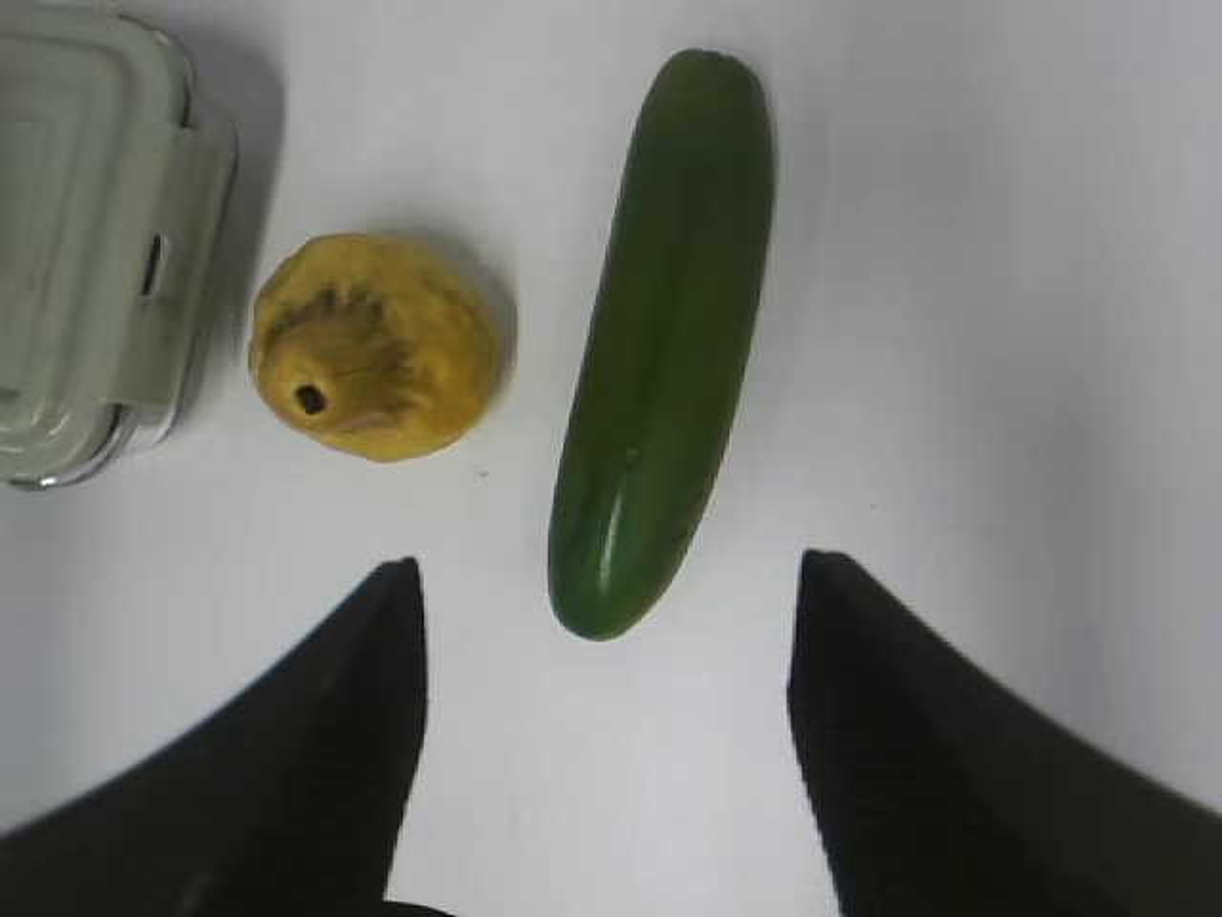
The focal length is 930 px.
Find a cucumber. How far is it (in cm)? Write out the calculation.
Position in the image: (661, 341)
Edges: (603, 638), (732, 58)
Apparent span = sqrt((732 - 603)**2 + (638 - 58)**2) = 594 px
Actual span ~ 17.3 cm
Distance = focal length * actual span / apparent span = 930 * 17.3 / 594 = 27.1 cm
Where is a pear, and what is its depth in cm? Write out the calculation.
Position in the image: (377, 344)
Edges: (253, 326), (502, 367)
Apparent span = sqrt((502 - 253)**2 + (367 - 326)**2) = 252 px
Actual span ~ 7.2 cm
Distance = focal length * actual span / apparent span = 930 * 7.2 / 252 = 26.6 cm
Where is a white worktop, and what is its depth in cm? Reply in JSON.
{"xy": [1012, 287], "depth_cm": 28.2}
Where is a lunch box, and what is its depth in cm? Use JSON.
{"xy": [88, 239], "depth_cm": 27.5}
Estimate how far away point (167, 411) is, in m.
0.304
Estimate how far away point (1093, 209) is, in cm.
27.9
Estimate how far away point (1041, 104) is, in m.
0.283
